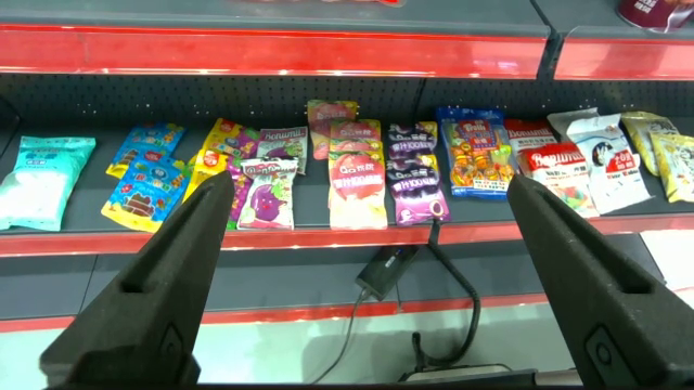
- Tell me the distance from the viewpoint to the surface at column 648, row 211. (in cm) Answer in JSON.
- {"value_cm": 77.9}
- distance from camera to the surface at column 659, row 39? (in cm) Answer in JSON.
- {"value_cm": 36.8}
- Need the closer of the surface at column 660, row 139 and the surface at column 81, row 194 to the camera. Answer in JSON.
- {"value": "surface at column 81, row 194"}
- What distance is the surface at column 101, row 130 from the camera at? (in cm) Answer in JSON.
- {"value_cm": 76.7}
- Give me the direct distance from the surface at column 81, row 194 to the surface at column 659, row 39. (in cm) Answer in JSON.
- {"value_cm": 92.4}
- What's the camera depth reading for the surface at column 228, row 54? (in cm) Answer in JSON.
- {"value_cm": 33.3}
